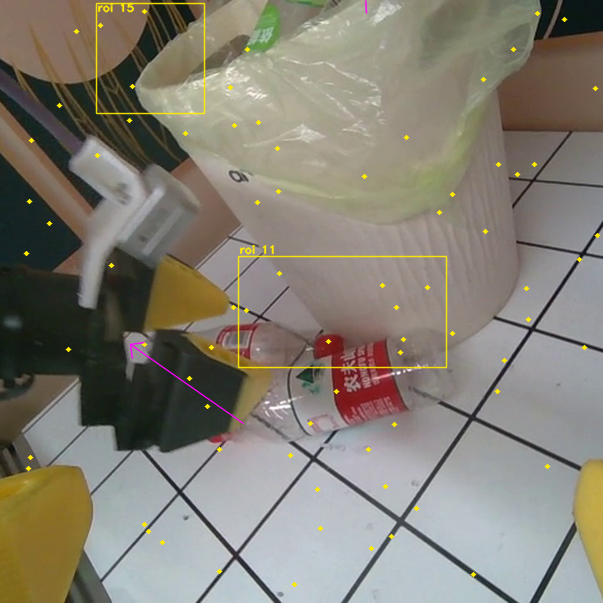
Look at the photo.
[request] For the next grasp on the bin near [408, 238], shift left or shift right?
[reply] Should be right.
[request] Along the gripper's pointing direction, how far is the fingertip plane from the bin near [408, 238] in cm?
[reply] It's 27.5 cm.
